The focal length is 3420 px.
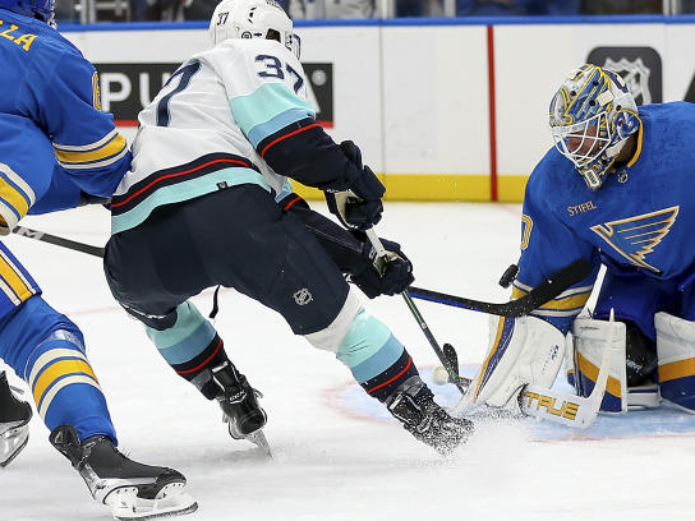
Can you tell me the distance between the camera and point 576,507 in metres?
5.75

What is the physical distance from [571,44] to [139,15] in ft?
7.61

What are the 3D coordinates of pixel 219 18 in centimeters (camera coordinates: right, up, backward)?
(-25, 47, -666)

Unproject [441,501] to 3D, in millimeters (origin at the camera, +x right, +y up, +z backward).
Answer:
(161, -414, -5882)

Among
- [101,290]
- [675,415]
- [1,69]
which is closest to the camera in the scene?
[1,69]

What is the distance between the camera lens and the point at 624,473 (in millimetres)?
6225

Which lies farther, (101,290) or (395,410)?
(101,290)

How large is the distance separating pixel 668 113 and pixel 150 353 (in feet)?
7.81

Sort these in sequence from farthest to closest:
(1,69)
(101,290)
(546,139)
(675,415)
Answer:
(546,139), (101,290), (675,415), (1,69)

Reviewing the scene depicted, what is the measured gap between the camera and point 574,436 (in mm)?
6862

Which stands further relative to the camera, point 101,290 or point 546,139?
point 546,139

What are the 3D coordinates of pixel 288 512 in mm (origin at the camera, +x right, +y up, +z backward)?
(-101, -428, -5811)

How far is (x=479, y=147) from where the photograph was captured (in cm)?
1498

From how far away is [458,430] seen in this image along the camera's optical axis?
21.1 feet

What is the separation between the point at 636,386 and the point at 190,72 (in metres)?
1.49

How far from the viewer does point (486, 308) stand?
715cm

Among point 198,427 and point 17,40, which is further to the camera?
point 198,427

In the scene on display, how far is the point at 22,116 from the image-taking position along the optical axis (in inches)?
241

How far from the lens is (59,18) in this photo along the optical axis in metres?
16.3

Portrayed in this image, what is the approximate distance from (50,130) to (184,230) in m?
0.34

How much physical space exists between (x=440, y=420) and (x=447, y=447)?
0.22 feet

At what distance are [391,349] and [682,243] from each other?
1035 mm

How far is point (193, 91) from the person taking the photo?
6300 mm
